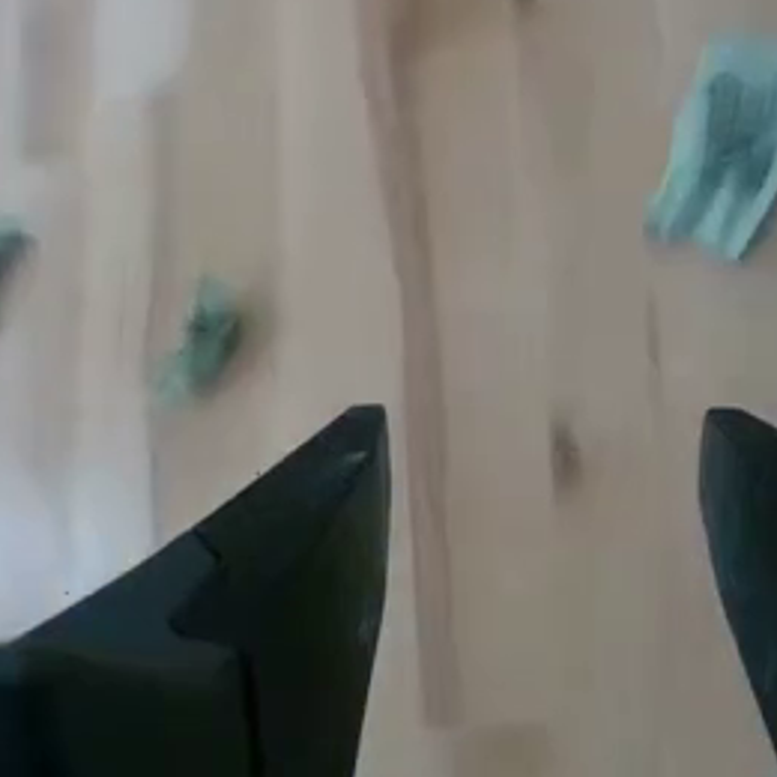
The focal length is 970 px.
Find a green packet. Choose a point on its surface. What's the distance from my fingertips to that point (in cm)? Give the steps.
Where the fingertips would meet: at (549, 451), depth ≈ 11.0 cm
Green packet: at (754, 106), depth ≈ 25.1 cm
Ahead = object depth - fingertip depth = 25.1 - 11.0 = 14.1 cm
Right of the fingertips ≈ 6.6 cm
Down from the fingertips ≈ -6.5 cm
Distance = √(ahead² + right² + down²) = √(14.1² + 6.6² + (-6.5)²) = 16.9 cm
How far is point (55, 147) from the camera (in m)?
0.377
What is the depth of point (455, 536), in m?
0.266
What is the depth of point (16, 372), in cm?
35.9
